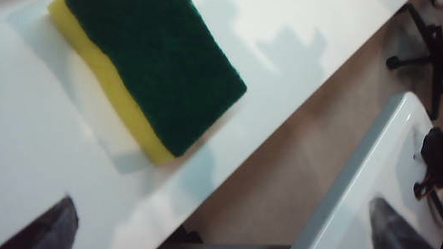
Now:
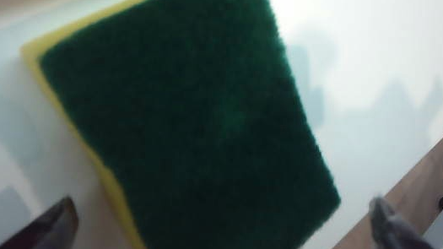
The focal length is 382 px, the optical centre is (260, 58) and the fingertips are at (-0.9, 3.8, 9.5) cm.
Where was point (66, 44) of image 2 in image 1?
out of view
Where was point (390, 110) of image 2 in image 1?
[285, 48]
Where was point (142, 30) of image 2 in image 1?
out of view
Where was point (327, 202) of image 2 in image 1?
[238, 87]
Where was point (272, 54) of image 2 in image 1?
[184, 2]
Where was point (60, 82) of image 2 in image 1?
[74, 7]
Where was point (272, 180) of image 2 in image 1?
[198, 71]
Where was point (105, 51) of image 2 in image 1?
out of view
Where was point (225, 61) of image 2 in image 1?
[157, 4]
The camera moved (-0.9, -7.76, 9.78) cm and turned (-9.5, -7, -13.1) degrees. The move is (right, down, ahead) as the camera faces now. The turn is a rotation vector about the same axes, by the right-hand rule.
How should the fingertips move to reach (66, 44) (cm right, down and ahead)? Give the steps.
In image 1: out of view, so can't triangulate
Estimated depth: about 8.9 cm
Right of the camera = (x - centre x) * depth / focal length = (66 - 260) * 8.9 / 382 = -4.5 cm
Down from the camera = (y - centre y) * depth / focal length = (44 - 58) * 8.9 / 382 = -0.3 cm
From the fingertips = (right, down, depth) - fingertips = (-4.5, -0.3, 8.9) - (-0.9, 3.8, 9.5) = (-3.6, -4.1, -0.6) cm
Between the fingers? no
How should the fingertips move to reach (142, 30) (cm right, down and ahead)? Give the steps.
In image 1: out of view, so can't triangulate
Estimated depth: about 10.0 cm
Right of the camera = (x - centre x) * depth / focal length = (142 - 260) * 10.0 / 382 = -3.1 cm
Down from the camera = (y - centre y) * depth / focal length = (30 - 58) * 10.0 / 382 = -0.7 cm
From the fingertips = (right, down, depth) - fingertips = (-3.1, -0.7, 10.0) - (-0.9, 3.8, 9.5) = (-2.2, -4.5, 0.5) cm
Between the fingers? no
